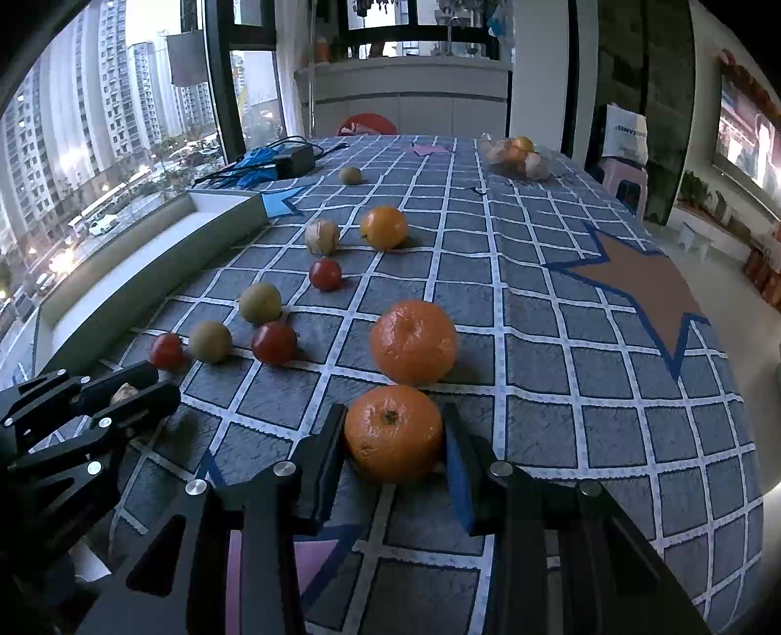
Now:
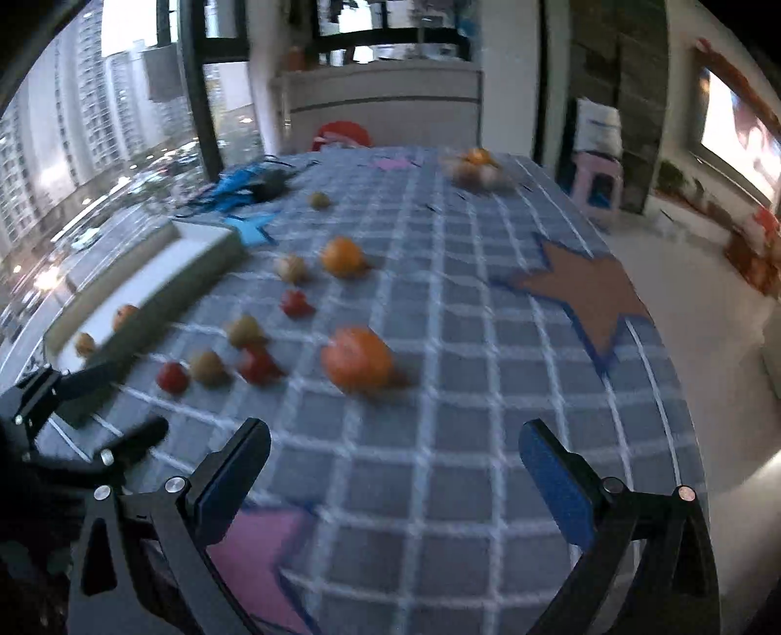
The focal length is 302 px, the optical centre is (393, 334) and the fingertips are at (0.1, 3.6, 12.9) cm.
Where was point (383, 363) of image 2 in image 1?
[450, 342]
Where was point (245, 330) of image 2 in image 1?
[264, 301]
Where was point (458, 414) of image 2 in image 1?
[533, 411]
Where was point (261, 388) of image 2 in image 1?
[279, 371]
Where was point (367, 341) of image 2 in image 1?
[430, 316]
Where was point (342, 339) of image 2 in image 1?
[396, 312]
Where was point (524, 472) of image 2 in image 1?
[613, 483]
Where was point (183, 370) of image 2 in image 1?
[182, 345]
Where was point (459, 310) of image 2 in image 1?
[521, 291]
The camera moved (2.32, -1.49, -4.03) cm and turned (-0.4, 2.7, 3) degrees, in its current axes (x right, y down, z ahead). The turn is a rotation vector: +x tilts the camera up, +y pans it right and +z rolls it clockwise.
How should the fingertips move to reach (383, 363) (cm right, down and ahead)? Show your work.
In image 1: (450, 342)
Lens distortion: small
Corrected for the turn = (450, 342) rotated by (0.4, -2.7, -3) degrees = (436, 337)
Shift in x = 436 - 383 = 53 px
Pixels from centre = 436 - 393 = 43 px
Depth = (focal length × move right - pixels from centre × move ahead) / shift = (302 × 2.32 - 43 × (-4.03)) / 53 = (700.64 - (-173.29)) / 53 = 873.93 / 53 = 16.5 cm
Right of the camera = (x - centre x) × depth / focal length = (383 - 393) × 16.5 / 302 = -0.5 cm
Down from the camera = (y - centre y) × depth / focal length = (363 - 334) × 16.5 / 302 = 1.6 cm
Offset = (right, down, depth) - fingertips = (-0.5, 1.6, 16.5) - (0.1, 3.6, 12.9) = (-0.6, -2.0, 3.6) cm
Between the fingers? no
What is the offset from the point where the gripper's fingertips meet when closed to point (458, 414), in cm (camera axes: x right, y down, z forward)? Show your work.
In image 1: (533, 411)
Lens distortion: too large to triangulate
Depth by eye ≈ 17.1 cm
Right of the camera ≈ 3.8 cm
Down from the camera ≈ 4.8 cm
Offset = (right, down, depth) - fingertips = (3.8, 4.8, 17.1) - (0.1, 3.6, 12.9) = (3.7, 1.2, 4.2) cm
Between the fingers? no
